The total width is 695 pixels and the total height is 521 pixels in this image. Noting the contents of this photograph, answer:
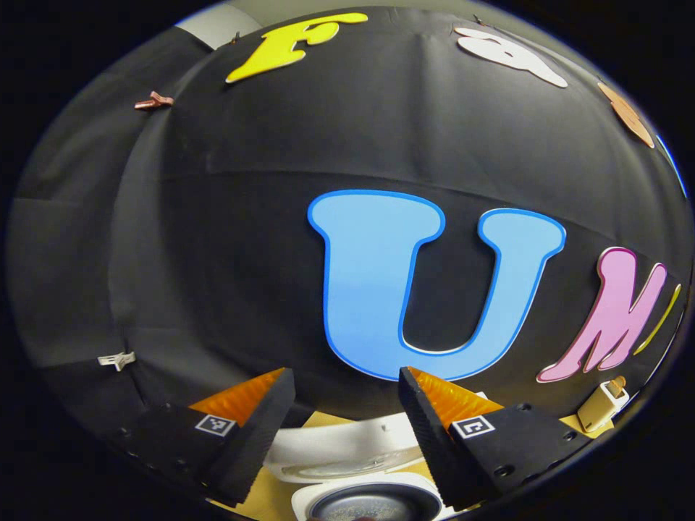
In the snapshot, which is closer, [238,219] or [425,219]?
[425,219]

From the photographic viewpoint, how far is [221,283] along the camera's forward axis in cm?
35.8

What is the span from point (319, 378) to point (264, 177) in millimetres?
388

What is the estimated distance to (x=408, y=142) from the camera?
240 millimetres

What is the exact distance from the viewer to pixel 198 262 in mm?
361

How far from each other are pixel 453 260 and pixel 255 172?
0.984ft

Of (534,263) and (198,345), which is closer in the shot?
(534,263)

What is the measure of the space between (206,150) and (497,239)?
470mm

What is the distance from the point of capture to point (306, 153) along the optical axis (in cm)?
27.3

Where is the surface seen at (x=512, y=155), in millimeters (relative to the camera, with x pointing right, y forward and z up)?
(205, 206, 150)

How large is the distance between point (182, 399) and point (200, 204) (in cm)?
52.5

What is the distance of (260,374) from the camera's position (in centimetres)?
40.4

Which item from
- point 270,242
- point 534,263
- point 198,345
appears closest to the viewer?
point 534,263

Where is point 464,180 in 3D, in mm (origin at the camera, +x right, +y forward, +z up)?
(137, 234, 108)

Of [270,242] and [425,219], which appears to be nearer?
[425,219]

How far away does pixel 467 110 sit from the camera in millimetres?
207

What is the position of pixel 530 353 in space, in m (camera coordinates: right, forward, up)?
(0.294, 0.257, -0.167)

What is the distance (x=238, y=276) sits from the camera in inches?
13.56

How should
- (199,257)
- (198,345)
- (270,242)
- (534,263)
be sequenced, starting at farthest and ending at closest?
(198,345), (199,257), (270,242), (534,263)

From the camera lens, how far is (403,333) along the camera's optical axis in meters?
0.30

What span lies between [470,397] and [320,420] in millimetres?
503

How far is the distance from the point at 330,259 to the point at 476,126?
276 mm

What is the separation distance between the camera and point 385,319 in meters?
0.30
